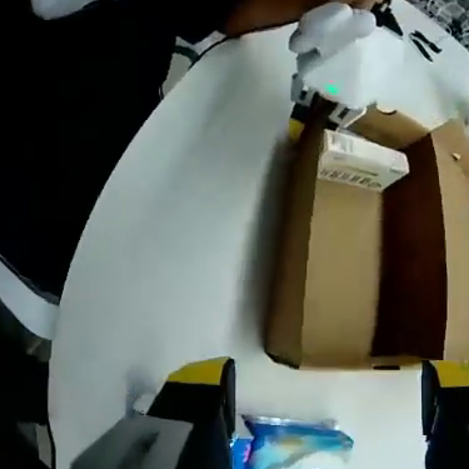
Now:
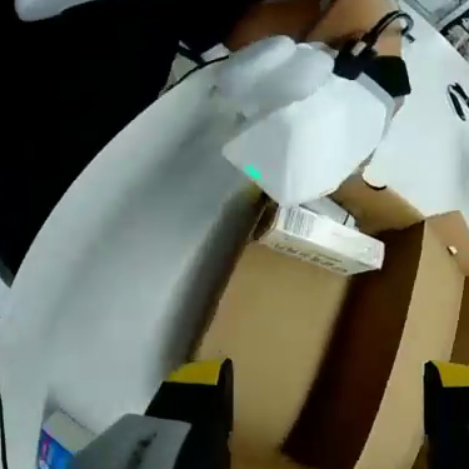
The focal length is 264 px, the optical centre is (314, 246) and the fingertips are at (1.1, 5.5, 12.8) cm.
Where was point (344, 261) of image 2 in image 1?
[380, 173]
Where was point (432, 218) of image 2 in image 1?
[435, 130]
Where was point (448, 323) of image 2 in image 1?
out of view
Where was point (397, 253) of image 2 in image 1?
[416, 161]
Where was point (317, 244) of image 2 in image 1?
[360, 157]
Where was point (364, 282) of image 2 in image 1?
[397, 190]
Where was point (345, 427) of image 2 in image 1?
[424, 319]
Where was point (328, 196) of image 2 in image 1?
[349, 127]
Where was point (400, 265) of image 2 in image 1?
[422, 170]
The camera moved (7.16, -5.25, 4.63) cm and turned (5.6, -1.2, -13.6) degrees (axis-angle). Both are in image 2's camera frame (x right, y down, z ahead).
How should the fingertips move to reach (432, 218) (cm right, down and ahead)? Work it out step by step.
In image 1: (435, 130)
Lens distortion: too large to triangulate
Depth by eye ≈ 26.9 cm
Right of the camera ≈ 13.0 cm
Down from the camera ≈ -3.1 cm
From the fingertips = (right, down, depth) - fingertips = (13.0, -3.1, 26.9) - (1.1, 5.5, 12.8) = (11.9, -8.6, 14.1) cm
Would the fingertips close on that exact spot? no
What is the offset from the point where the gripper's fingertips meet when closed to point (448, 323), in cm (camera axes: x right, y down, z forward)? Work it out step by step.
In image 1: out of view, so can't triangulate
Depth by eye ≈ 29.7 cm
Right of the camera ≈ 17.2 cm
Down from the camera ≈ 9.8 cm
From the fingertips = (right, down, depth) - fingertips = (17.2, 9.8, 29.7) - (1.1, 5.5, 12.8) = (16.1, 4.3, 16.9) cm
Would the fingertips close on that exact spot? no
